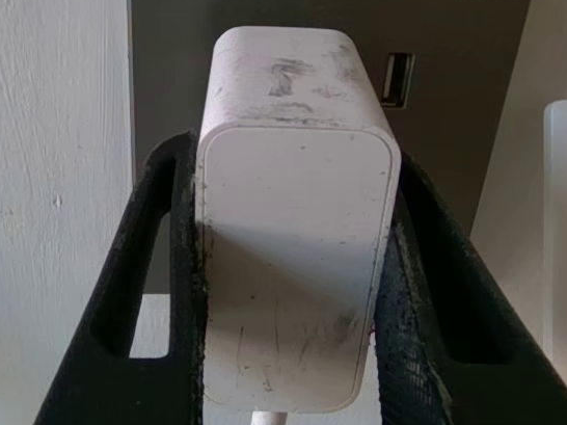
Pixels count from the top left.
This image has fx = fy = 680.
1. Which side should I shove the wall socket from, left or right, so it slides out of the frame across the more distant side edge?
right
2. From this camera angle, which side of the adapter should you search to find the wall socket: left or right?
right
